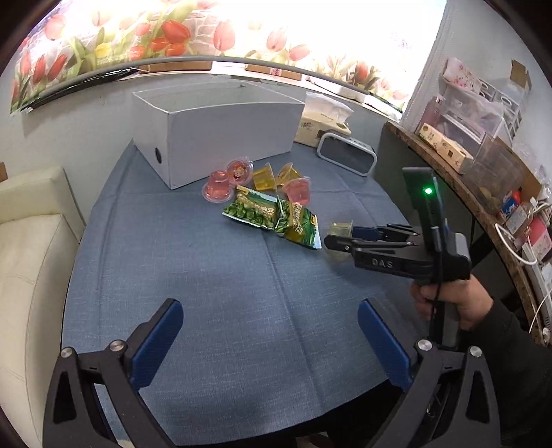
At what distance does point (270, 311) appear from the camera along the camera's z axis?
207 millimetres

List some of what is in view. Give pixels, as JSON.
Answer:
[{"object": "cluttered wooden shelf", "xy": [483, 172]}, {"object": "cream sofa", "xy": [24, 258]}]

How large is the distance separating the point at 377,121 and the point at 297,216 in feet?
2.30

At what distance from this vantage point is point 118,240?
211mm

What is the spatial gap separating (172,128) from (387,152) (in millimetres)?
908

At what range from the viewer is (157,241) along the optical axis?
0.23m

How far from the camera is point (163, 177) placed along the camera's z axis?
286 millimetres

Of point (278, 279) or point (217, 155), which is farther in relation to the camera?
point (217, 155)

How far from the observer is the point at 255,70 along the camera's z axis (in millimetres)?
598

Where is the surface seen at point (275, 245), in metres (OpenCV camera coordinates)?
(0.004, 0.009, 0.265)

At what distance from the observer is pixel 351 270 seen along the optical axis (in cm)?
26.7

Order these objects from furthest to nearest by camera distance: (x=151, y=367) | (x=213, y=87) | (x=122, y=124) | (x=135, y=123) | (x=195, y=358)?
(x=122, y=124)
(x=213, y=87)
(x=135, y=123)
(x=195, y=358)
(x=151, y=367)

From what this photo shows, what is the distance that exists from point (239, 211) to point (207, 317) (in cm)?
13.5

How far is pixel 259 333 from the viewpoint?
0.19 meters

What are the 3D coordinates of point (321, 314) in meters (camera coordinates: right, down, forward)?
(0.053, 0.083, 0.217)

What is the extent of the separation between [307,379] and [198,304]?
0.13 metres

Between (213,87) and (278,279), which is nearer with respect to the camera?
(278,279)

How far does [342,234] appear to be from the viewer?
27.2 cm
